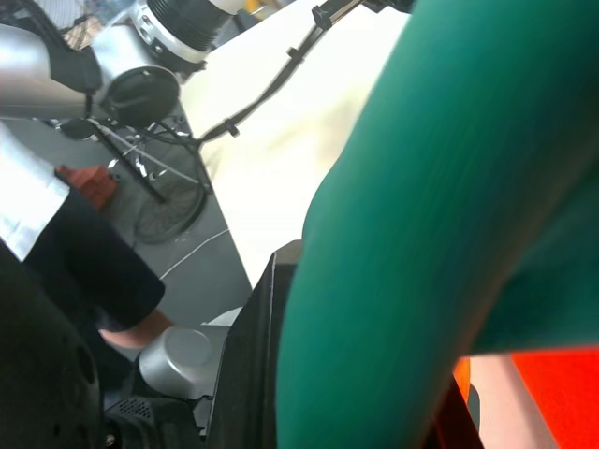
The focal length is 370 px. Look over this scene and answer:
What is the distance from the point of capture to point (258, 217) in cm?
35.7

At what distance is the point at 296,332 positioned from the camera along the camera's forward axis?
0.215 ft

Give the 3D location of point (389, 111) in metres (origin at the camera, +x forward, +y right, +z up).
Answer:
(0.061, 0.016, 0.019)

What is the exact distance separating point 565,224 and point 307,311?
4.6 centimetres

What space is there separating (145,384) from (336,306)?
0.41 m

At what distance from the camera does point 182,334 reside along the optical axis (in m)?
0.43

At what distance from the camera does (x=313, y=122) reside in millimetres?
422

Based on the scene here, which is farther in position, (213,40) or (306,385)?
(213,40)

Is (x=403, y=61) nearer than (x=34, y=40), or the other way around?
(x=403, y=61)

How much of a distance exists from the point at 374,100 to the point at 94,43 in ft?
1.08

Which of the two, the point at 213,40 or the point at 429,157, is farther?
the point at 213,40

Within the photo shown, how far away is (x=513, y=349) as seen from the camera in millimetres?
74

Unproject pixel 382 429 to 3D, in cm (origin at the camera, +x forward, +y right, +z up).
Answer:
(5.9, 1.4, -3.3)

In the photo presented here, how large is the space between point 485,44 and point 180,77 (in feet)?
1.07

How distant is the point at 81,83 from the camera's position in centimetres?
30.6

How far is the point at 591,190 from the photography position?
58mm

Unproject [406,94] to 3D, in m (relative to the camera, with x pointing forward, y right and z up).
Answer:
(0.059, 0.018, 0.021)

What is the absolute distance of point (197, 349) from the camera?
421 millimetres

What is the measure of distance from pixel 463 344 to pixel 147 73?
0.33 metres

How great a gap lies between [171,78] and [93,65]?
63mm

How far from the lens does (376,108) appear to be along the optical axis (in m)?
0.06
